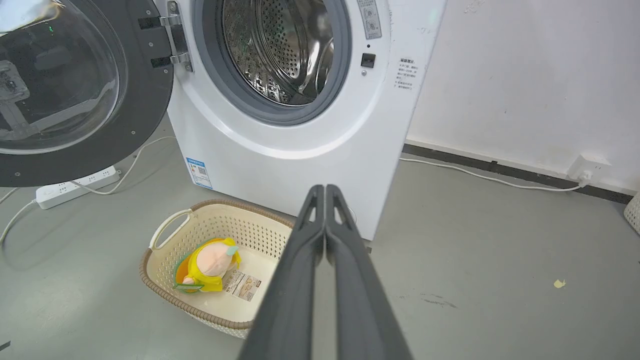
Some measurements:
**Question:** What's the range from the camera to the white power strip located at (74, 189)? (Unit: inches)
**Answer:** 31.1 in

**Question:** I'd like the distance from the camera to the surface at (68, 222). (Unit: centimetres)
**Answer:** 72.0 cm

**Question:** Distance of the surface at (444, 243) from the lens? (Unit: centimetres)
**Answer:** 72.6 cm

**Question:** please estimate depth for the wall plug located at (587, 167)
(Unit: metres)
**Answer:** 0.826 m

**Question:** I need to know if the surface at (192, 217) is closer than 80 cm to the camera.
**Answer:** Yes

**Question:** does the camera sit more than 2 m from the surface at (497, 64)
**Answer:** No

